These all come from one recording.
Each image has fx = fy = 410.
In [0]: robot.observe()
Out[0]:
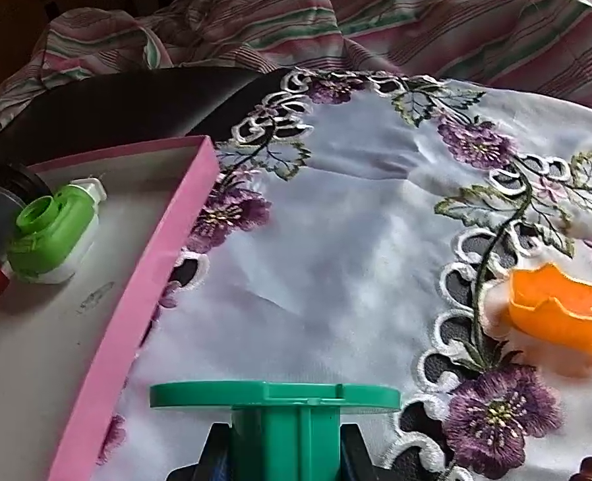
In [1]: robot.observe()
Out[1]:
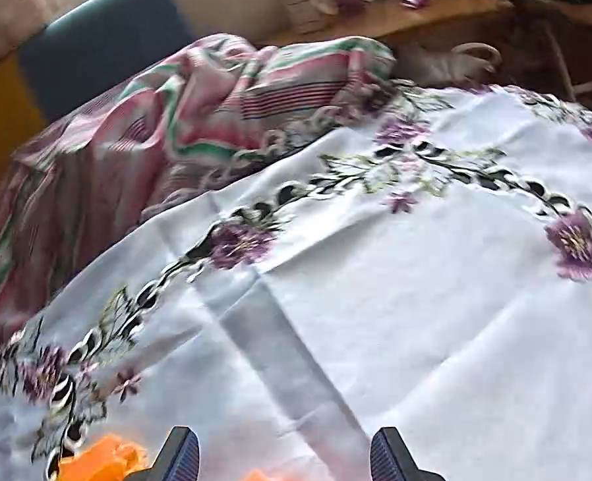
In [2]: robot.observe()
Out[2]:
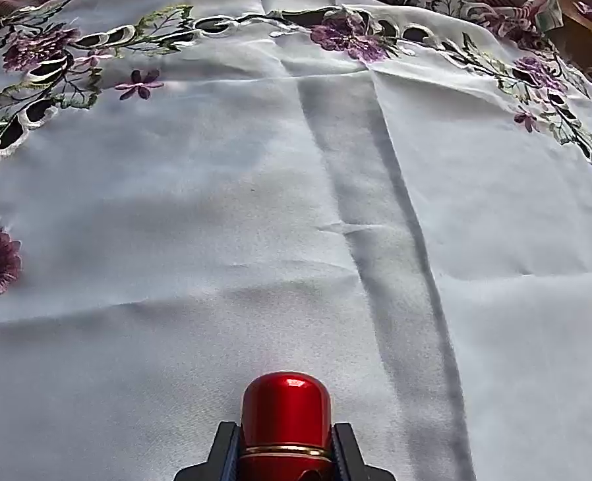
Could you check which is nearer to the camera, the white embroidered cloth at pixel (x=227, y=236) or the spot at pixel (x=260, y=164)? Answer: the white embroidered cloth at pixel (x=227, y=236)
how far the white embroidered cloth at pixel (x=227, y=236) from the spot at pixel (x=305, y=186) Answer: 1.7 inches
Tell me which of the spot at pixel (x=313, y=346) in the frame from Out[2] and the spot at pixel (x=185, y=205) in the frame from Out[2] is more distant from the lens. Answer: the spot at pixel (x=185, y=205) in the frame from Out[2]
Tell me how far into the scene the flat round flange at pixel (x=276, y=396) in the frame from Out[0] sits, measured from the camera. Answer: 3.6 inches
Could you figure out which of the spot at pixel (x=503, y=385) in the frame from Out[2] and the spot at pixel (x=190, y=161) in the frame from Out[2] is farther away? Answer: the spot at pixel (x=190, y=161) in the frame from Out[2]
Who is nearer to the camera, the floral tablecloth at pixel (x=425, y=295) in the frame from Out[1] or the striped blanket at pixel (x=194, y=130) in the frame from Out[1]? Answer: the floral tablecloth
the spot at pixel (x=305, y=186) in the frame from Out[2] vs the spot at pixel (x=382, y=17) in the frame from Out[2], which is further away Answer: the spot at pixel (x=382, y=17) in the frame from Out[2]
